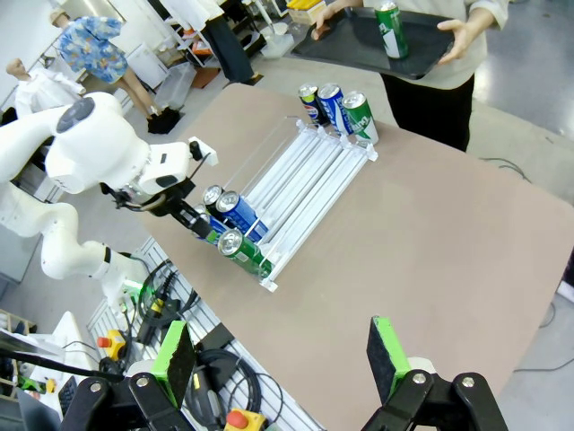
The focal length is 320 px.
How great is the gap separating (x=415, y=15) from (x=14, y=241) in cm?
495.3

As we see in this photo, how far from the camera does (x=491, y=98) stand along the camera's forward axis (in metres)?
1.63

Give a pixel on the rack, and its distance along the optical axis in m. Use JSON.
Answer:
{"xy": [306, 176], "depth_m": 0.761}

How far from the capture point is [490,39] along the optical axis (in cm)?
183.0

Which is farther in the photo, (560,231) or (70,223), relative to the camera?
(70,223)

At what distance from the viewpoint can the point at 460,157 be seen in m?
0.61

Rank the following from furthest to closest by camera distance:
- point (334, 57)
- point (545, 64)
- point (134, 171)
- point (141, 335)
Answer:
point (545, 64), point (141, 335), point (334, 57), point (134, 171)

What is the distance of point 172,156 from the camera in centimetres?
45.7

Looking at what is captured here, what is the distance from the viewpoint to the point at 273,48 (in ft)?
9.29

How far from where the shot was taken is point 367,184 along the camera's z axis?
68.1 cm

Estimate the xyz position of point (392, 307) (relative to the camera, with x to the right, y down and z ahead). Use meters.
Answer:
(0.183, 0.145, 0.543)

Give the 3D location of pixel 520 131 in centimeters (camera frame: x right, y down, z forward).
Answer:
(130.5, -52.4, 145.4)

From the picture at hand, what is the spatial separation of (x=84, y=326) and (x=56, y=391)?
5.632 feet

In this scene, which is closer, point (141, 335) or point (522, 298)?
point (522, 298)

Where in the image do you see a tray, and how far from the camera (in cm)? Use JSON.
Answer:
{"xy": [359, 49], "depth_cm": 68.5}

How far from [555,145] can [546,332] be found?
3.311ft

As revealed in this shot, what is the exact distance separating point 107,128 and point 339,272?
0.47 meters

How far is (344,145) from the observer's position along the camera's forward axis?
74.7 centimetres

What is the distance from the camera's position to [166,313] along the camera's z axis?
0.93 metres
